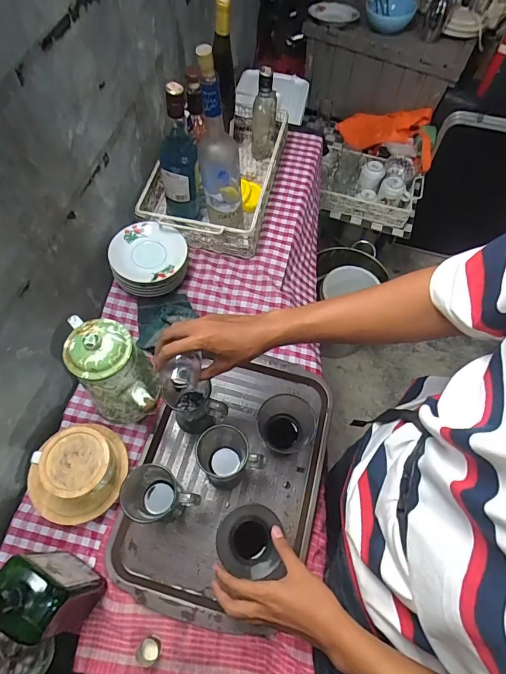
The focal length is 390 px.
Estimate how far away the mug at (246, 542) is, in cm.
57.7
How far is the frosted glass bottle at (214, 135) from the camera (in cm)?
68.4
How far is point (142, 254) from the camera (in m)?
0.753
